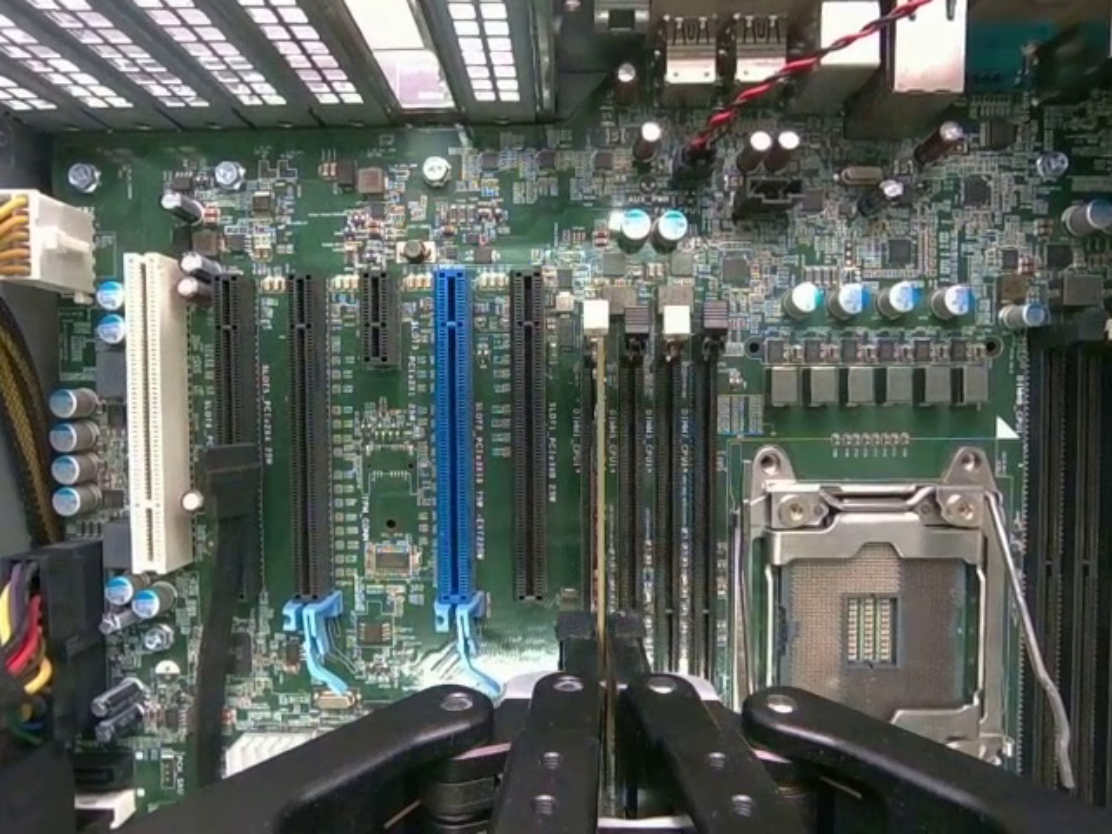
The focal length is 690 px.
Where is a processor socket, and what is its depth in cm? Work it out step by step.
Position in the image: (869, 600)
Edge pixels: (737, 601), (1004, 603)
Size in pixels = sqrt((1004 - 737)**2 + (603 - 601)**2) = 267 px
Actual size ~ 7.5 cm
Depth = focal length * actual size / size in pixels = 690 * 7.5 / 267 = 19.4 cm
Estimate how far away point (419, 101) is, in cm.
17.9
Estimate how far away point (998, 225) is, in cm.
18.9
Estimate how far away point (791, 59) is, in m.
0.17
